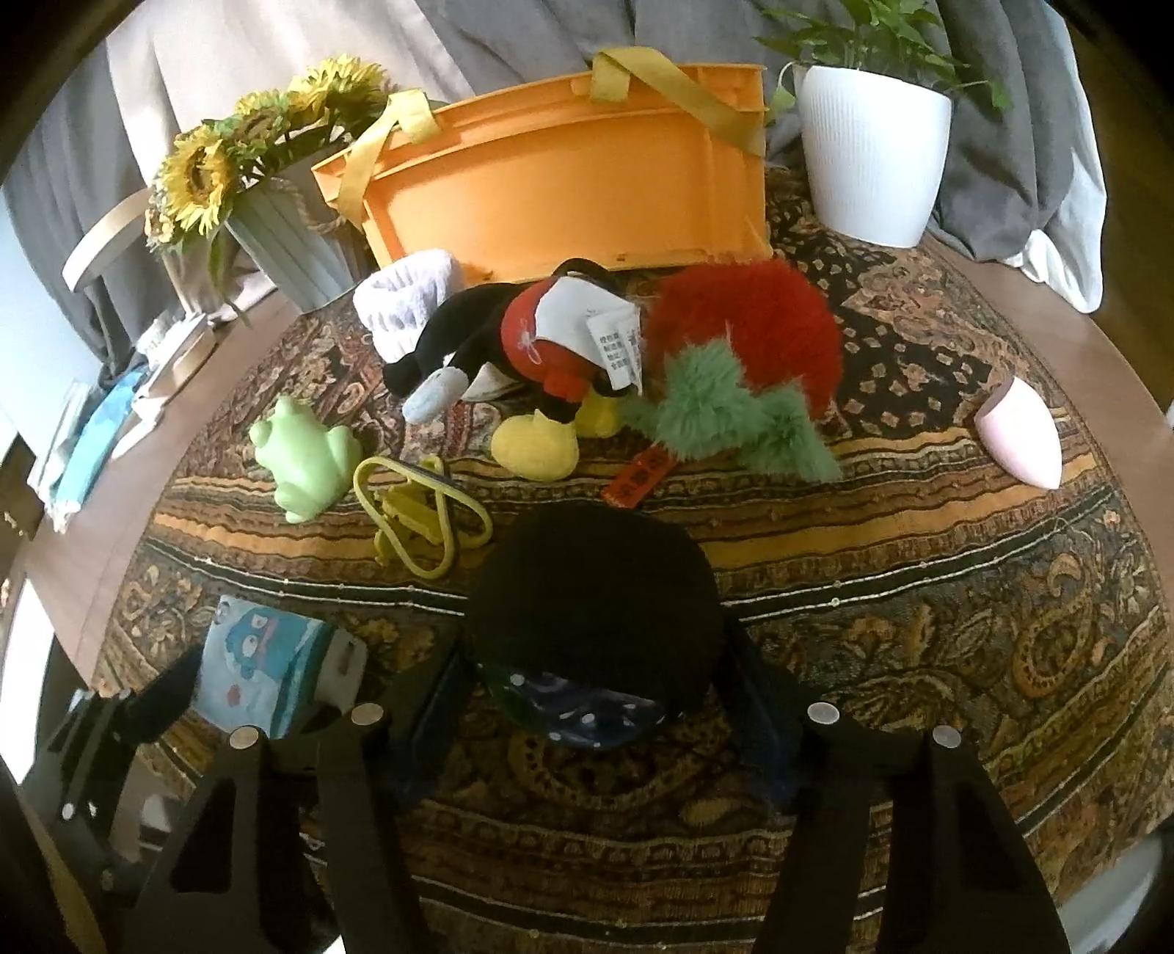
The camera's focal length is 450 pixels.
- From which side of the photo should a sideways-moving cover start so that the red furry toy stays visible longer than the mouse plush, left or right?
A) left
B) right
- A
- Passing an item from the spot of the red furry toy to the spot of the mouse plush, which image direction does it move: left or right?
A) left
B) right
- A
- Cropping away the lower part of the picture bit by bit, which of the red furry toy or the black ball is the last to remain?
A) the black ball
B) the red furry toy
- B
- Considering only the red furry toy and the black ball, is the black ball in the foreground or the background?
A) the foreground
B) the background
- A
